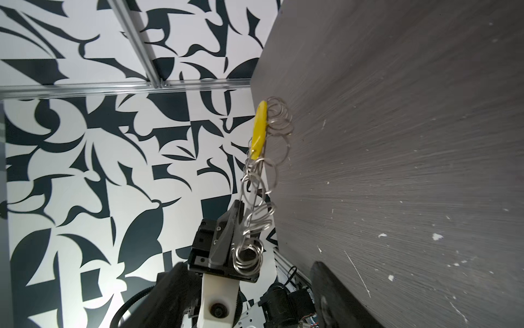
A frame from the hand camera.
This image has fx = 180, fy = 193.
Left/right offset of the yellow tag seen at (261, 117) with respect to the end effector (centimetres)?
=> Right: 1.1 cm
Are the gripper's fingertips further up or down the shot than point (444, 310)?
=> Up
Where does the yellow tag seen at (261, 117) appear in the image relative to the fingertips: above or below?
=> Above
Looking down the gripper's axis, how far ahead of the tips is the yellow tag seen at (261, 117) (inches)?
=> 3.6 in
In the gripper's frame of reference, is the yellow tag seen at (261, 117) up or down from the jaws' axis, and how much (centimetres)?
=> Up: 5.2 cm
